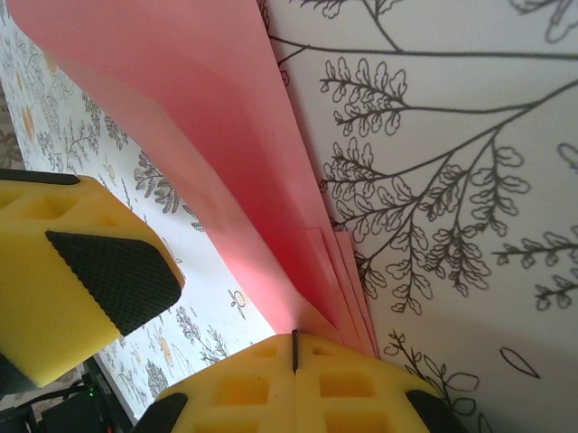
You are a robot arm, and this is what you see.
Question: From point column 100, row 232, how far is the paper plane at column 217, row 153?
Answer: 3.3 cm

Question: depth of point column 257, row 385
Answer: 7.0 cm

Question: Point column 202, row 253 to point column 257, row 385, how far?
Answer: 6.6 cm

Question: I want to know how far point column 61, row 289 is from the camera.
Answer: 7.4 cm

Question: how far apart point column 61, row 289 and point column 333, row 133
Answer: 6.5 cm

